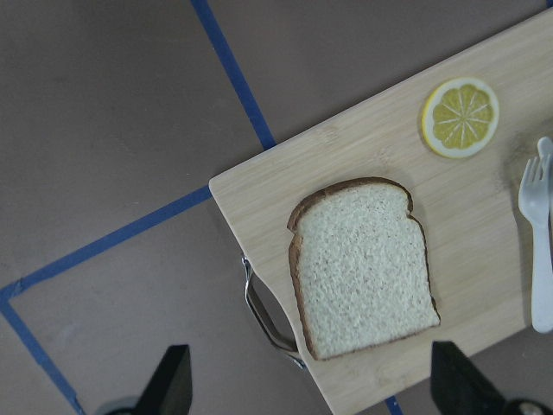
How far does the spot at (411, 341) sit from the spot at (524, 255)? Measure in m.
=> 0.116
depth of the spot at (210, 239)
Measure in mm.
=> 311
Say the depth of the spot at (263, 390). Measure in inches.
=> 13.8
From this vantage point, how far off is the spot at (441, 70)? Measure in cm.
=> 28.5
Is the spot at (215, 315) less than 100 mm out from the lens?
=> No.
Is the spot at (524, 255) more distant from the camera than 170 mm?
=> Yes.
